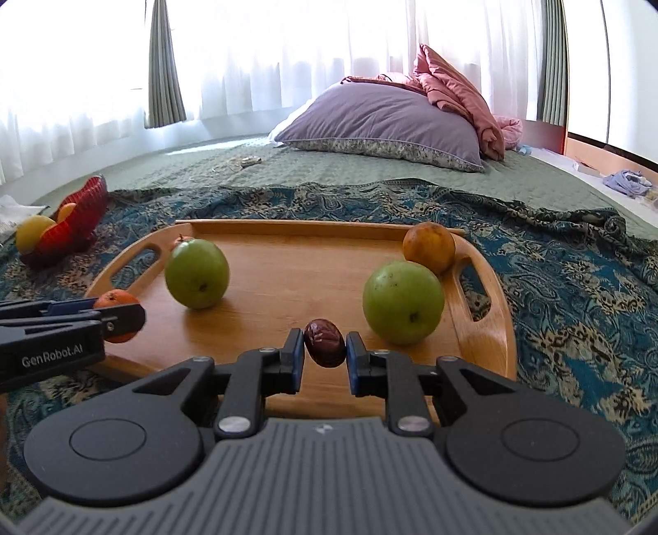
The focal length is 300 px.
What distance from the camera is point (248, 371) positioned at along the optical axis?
8.0 cm

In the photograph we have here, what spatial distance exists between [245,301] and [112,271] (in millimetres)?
146

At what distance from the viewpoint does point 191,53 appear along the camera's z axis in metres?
1.330

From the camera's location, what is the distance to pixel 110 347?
204mm

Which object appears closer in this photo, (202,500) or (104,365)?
(202,500)

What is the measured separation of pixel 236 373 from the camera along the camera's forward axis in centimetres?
7.9

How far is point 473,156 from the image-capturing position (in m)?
0.717

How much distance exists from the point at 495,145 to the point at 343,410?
38.50 inches

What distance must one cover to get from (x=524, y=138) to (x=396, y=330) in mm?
1720

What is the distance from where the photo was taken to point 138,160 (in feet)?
4.217

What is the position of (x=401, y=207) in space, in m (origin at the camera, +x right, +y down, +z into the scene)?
(0.120, -0.087, 0.467)

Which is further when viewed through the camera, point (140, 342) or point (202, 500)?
point (140, 342)

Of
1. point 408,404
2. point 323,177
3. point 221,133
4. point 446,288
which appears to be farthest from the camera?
point 221,133

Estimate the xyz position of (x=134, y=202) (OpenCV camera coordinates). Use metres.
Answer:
(-0.418, -0.131, 0.571)

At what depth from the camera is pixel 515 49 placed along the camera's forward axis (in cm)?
109.4

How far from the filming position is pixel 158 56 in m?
1.206

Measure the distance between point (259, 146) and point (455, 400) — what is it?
1.216m

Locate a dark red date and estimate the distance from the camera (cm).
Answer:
[324, 343], 12.2 cm
